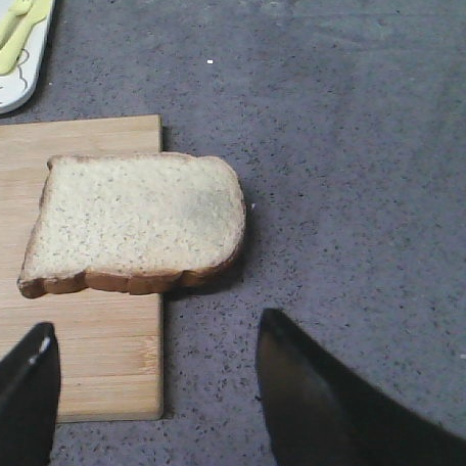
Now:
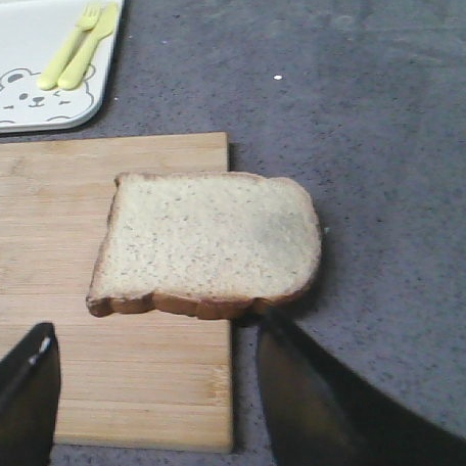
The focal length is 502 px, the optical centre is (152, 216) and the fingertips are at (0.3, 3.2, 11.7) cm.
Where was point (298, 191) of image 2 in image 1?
[225, 169]
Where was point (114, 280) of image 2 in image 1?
[46, 261]
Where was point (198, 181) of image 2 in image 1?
[130, 162]
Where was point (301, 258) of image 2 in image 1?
[227, 231]
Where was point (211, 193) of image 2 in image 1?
[142, 173]
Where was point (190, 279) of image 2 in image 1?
[122, 256]
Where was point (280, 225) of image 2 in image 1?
[208, 201]
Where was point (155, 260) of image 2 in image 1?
[88, 239]
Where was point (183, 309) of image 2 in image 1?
[115, 285]
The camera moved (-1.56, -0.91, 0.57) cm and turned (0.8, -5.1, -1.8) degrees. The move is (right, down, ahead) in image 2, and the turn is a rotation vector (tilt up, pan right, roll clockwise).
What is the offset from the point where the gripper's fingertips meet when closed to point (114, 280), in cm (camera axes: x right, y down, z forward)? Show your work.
Same point in image 1: (46, 261)
Lens distortion: small
Without the rotation = (46, 261) rotated by (-0.8, 5.1, 1.8) degrees = (90, 265)
Shift in x = 90 − 114 = -24 px
Pixels from centre = 90 − 152 = -62 px
Depth = (focal length × move right − pixels from centre × move ahead) ÷ shift = (502 × (-1.56) − (-62) × 0.57) ÷ (-24) = (-783.12 − (-35.34)) ÷ (-24) = -747.78 ÷ (-24) = 31.2 cm
Right of the camera = (x − centre x) × depth ÷ focal length = (114 − 152) × 31.2 ÷ 502 = -2.4 cm
Down from the camera = (y − centre y) × depth ÷ focal length = (280 − 216) × 31.2 ÷ 502 = 4.0 cm
Offset = (right, down, depth) − fingertips = (-2.4, 4.0, 31.2) − (0.3, 3.2, 11.7) = (-2.7, 0.8, 19.5) cm
Would closing now pinch that exact spot? no
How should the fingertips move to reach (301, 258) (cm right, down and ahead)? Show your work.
Same point in image 1: (227, 231)
Lens distortion: small
Without the rotation = (227, 231) rotated by (-0.8, 5.1, 1.8) degrees = (273, 241)
Shift in x = 273 − 301 = -28 px
Pixels from centre = 273 − 152 = 121 px
Depth = (focal length × move right − pixels from centre × move ahead) ÷ shift = (502 × (-1.56) − 121 × 0.57) ÷ (-28) = (-783.12 − 68.97) ÷ (-28) = -852.09 ÷ (-28) = 30.4 cm
Right of the camera = (x − centre x) × depth ÷ focal length = (301 − 152) × 30.4 ÷ 502 = 9.0 cm
Down from the camera = (y − centre y) × depth ÷ focal length = (258 − 216) × 30.4 ÷ 502 = 2.5 cm
Offset = (right, down, depth) − fingertips = (9.0, 2.5, 30.4) − (0.3, 3.2, 11.7) = (8.7, -0.7, 18.7) cm
Would closing now pinch that exact spot? no
